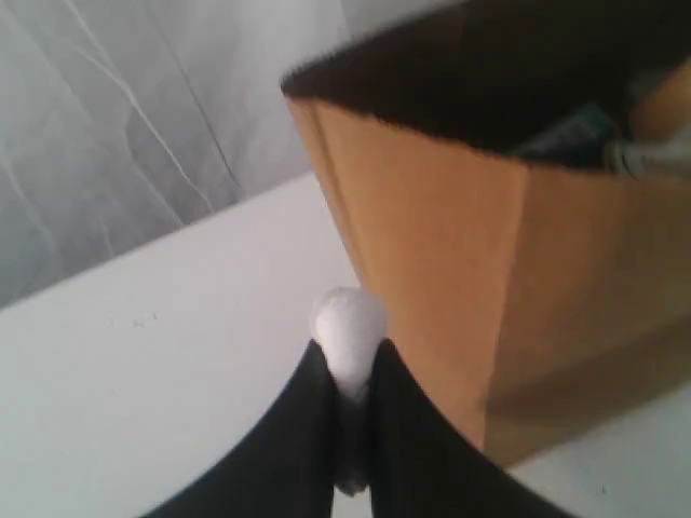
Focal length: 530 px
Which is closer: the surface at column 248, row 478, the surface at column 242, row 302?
the surface at column 248, row 478
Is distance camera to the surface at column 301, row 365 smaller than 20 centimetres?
yes
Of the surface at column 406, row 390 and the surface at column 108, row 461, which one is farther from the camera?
the surface at column 108, row 461
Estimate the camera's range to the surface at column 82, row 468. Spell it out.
forty-one centimetres
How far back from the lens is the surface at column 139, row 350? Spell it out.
forty-six centimetres
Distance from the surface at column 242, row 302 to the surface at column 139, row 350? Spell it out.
nine centimetres
